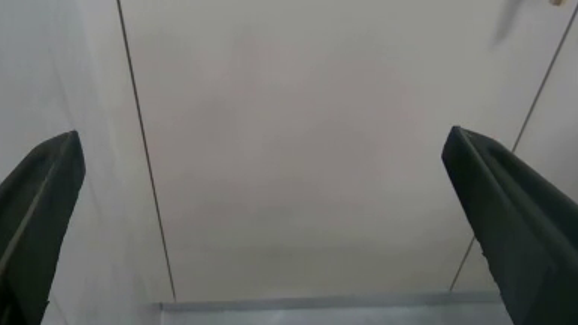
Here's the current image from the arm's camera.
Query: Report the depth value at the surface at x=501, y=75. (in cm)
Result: 47.1 cm.
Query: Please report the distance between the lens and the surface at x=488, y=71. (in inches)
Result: 18.4 in.
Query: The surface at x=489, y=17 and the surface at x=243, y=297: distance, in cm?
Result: 45.4 cm.
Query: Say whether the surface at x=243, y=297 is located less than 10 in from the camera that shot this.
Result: Nope.
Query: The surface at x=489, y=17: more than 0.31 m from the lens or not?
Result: Yep.
